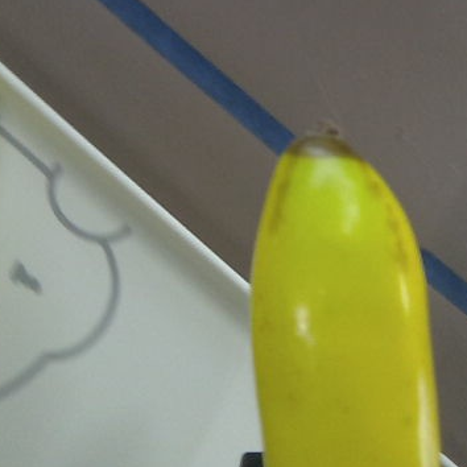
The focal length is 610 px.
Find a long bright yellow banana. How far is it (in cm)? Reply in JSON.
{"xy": [342, 341], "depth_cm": 12.4}
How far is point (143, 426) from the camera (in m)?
0.20
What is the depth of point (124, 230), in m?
0.21
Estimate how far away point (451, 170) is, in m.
0.24
